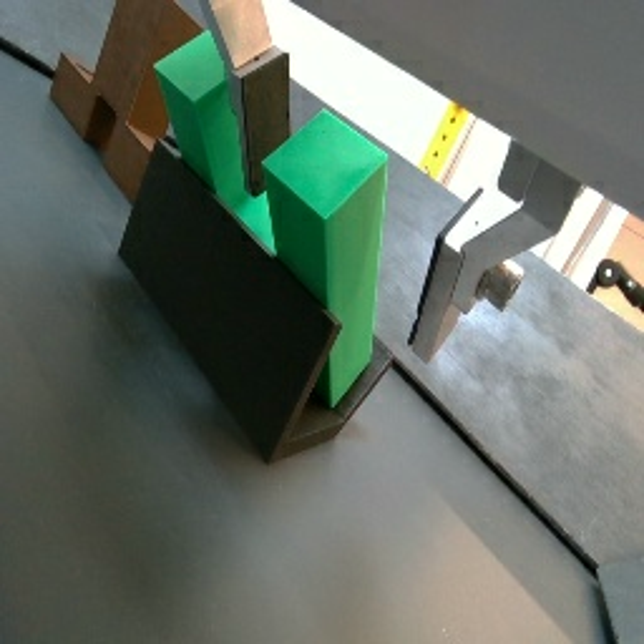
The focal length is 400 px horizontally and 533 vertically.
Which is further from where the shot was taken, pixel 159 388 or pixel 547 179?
pixel 159 388

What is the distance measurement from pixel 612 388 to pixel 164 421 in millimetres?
390

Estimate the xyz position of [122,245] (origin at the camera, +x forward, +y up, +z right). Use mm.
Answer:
(200, 30, -98)

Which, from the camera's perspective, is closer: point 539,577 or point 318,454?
point 318,454

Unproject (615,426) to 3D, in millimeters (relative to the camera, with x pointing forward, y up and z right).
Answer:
(336, -66, 259)

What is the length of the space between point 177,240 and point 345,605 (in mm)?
132

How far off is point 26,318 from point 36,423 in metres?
0.040

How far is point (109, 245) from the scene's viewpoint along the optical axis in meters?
0.202

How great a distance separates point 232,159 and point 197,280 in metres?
0.043

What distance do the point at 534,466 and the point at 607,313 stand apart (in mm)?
167

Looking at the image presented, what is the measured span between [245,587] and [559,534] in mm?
296

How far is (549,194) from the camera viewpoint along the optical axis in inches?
3.24

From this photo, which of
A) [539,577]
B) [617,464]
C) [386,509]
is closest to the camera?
[386,509]

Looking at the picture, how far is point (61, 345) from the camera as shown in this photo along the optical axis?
0.129 m

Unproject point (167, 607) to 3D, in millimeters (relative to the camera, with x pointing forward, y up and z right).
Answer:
(89, -48, -34)

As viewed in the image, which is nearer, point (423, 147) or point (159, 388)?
point (159, 388)

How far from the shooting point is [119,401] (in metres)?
0.127

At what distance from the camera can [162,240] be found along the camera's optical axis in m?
0.184

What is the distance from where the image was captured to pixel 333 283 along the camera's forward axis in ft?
0.455

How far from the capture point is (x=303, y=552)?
0.128 m

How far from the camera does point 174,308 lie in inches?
7.04

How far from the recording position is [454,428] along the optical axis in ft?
1.126

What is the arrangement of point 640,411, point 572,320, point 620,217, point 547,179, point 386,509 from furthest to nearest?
1. point 620,217
2. point 572,320
3. point 640,411
4. point 386,509
5. point 547,179
